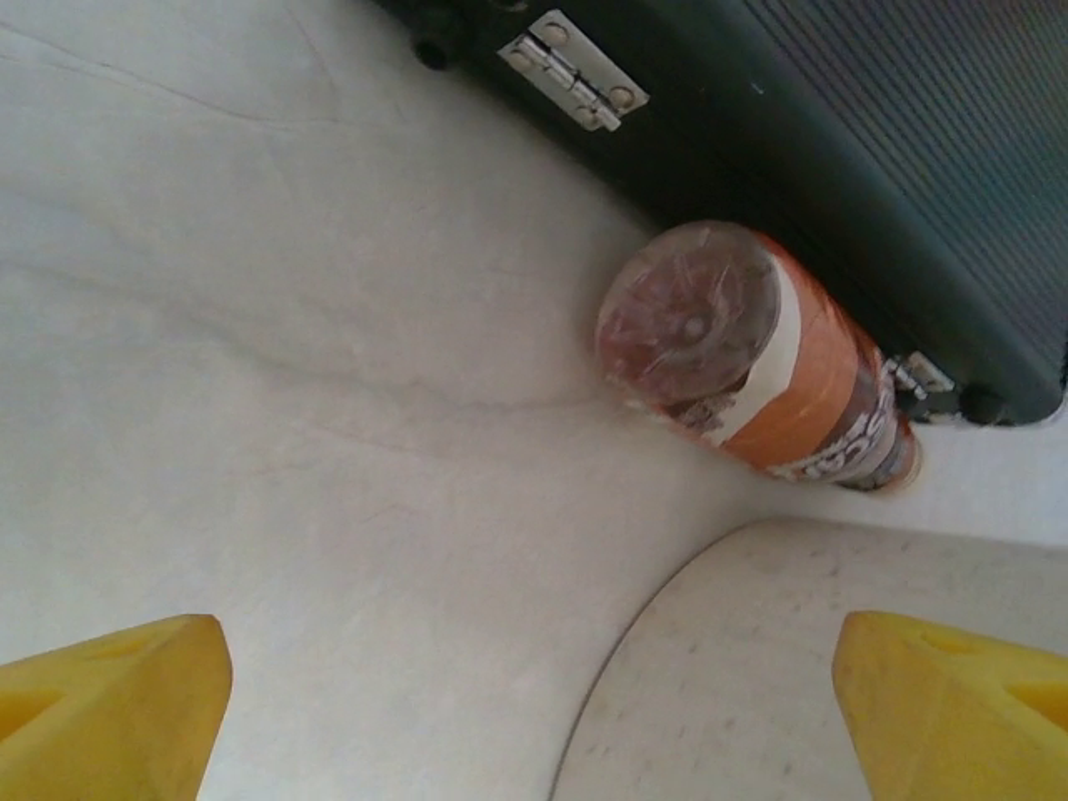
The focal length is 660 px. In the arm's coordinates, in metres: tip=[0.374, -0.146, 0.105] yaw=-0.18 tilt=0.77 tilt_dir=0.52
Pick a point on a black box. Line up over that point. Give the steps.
Black box: pixel (868, 151)
Spot straight below the gripper: (327, 552)
Offset right in the picture ≈ 0.112 m
Offset up in the picture ≈ 0.100 m
Picture right, in the arm's axes = (cos(yaw), sin(yaw)) = (cos(-0.18), sin(-0.18)) = (0.984, -0.179)
Picture up, in the arm's axes = (-sin(yaw), cos(yaw)) = (0.179, 0.984)
Move = offset right × picture right + offset up × picture up = 0.112 × (0.984, -0.179) + 0.100 × (0.179, 0.984) = (0.128, 0.078) m
New position = tip + move = (0.374, -0.146) + (0.128, 0.078) = (0.502, -0.068) m
Length of the move = √(0.128² + 0.078²) = 0.150 m
Lined up already (within 0.02 m)? 0.150 ≥ 0.02, so no
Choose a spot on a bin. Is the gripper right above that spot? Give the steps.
Bin: pixel (801, 670)
Spot straight below the gripper: (327, 552)
Offset right in the picture ≈ 0.105 m
Offset up in the picture ≈ -0.035 m
Picture right, in the arm's axes = (cos(yaw), sin(yaw)) = (cos(-0.18), sin(-0.18)) = (0.984, -0.179)
Picture up, in the arm's axes = (-sin(yaw), cos(yaw)) = (0.179, 0.984)
Move = offset right × picture right + offset up × picture up = 0.105 × (0.984, -0.179) + (-0.035) × (0.179, 0.984) = (0.097, -0.053) m
New position = tip + move = (0.374, -0.146) + (0.097, -0.053) = (0.471, -0.199) m
Length of the move = √(0.097² + (-0.053)²) = 0.111 m
Lined up (within 0.02 m)? 0.111 ≥ 0.02, so no
